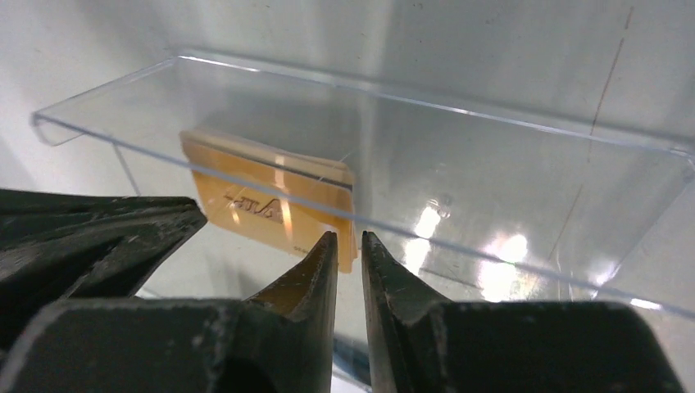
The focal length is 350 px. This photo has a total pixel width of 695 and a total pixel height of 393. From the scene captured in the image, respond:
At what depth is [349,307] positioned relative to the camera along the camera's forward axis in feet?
0.753

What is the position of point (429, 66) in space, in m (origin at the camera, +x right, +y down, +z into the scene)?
(0.027, -0.044, 0.117)

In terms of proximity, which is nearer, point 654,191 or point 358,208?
point 654,191

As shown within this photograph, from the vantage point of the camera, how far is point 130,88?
0.185 metres

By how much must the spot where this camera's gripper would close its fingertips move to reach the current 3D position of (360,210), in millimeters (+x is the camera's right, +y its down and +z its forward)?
(5, -11, 22)

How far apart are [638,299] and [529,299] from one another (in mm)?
40

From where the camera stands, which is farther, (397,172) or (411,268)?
(411,268)

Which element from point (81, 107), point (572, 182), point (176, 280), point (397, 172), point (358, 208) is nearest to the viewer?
point (572, 182)

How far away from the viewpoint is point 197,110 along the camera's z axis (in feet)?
0.573

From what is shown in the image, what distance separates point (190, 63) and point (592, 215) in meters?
0.176

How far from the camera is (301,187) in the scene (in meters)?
0.151

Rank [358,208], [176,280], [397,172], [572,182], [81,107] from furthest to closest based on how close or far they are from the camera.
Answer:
[176,280]
[81,107]
[358,208]
[397,172]
[572,182]

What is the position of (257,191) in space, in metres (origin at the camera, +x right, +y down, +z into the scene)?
(-0.042, -0.003, 0.162)

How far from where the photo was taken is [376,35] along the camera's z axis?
11.8 centimetres

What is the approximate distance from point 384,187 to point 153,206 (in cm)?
9.9

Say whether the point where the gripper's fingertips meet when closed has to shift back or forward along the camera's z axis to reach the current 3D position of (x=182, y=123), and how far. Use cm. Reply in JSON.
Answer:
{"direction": "forward", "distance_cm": 3.6}

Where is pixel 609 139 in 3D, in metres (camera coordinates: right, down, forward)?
(0.081, -0.018, 0.109)

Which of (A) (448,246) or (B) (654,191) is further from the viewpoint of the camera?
(A) (448,246)

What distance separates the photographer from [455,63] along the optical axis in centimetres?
11.3

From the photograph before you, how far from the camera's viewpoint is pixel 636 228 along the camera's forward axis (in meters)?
0.122

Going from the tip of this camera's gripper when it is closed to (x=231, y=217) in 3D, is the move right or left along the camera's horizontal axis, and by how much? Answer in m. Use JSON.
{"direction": "left", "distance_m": 0.060}

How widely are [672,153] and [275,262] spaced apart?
202 millimetres

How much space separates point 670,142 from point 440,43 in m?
0.074

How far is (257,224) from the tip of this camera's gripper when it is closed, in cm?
5.1

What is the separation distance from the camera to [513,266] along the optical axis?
15.4 cm

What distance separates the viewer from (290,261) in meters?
0.225

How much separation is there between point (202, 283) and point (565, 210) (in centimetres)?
28.2
